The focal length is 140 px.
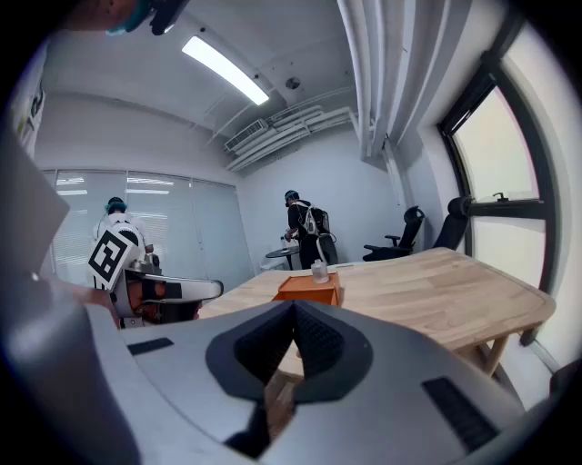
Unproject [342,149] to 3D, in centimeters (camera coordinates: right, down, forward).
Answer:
(91.5, -153.2, 224.6)

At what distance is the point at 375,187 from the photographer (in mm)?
2073

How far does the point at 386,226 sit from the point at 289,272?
1916mm

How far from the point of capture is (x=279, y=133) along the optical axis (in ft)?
7.154

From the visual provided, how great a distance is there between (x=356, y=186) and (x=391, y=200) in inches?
24.80

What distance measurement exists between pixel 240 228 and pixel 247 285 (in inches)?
93.01

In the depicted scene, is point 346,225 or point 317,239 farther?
point 346,225

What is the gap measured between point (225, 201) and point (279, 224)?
51.12 inches

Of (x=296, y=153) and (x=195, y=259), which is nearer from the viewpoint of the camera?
(x=195, y=259)

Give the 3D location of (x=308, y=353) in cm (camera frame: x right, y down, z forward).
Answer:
(1.1, 8.8, 8.0)

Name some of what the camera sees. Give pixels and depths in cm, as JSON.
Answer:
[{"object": "box", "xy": [308, 289], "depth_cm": 51.8}]

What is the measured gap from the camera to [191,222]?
204.8 cm

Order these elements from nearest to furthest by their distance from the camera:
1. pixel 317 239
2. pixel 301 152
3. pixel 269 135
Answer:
pixel 317 239, pixel 269 135, pixel 301 152

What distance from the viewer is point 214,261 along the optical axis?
231.1 cm

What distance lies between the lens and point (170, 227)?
67.81 inches

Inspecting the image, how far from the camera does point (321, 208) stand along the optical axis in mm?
2499

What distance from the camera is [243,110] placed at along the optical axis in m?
1.668

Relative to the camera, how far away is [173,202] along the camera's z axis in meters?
1.797
